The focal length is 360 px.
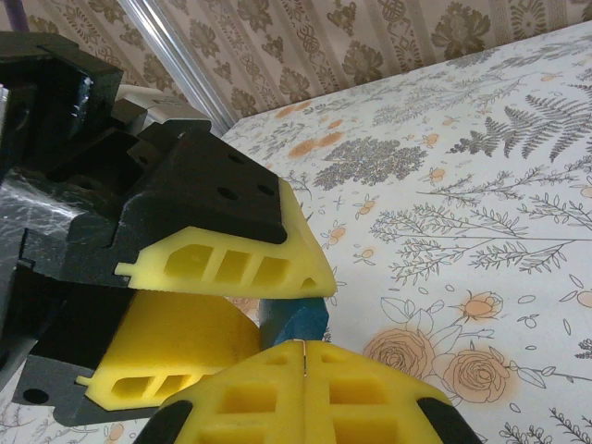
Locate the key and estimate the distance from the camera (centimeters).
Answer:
[294, 320], 10.9 centimeters

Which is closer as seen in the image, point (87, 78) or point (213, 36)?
point (87, 78)

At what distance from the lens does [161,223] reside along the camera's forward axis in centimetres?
7.6

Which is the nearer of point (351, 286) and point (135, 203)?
point (135, 203)

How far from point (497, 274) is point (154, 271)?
19.2cm

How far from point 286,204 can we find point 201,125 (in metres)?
0.087

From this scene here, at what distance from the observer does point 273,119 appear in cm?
62.9

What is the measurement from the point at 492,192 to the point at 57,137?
25.7 centimetres

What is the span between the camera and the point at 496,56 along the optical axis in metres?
0.397

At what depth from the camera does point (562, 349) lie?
0.532ft

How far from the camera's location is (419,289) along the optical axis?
0.224 meters

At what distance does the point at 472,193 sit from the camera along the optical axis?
26.1 centimetres

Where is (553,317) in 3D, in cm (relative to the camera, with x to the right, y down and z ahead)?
(12.4, 4.7, 17.3)

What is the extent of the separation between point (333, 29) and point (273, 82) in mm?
166

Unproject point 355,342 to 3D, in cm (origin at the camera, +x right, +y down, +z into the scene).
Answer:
(3.5, 7.3, 21.9)

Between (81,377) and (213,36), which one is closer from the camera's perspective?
(81,377)

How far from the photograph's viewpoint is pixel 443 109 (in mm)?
369

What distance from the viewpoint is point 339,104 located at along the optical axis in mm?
523
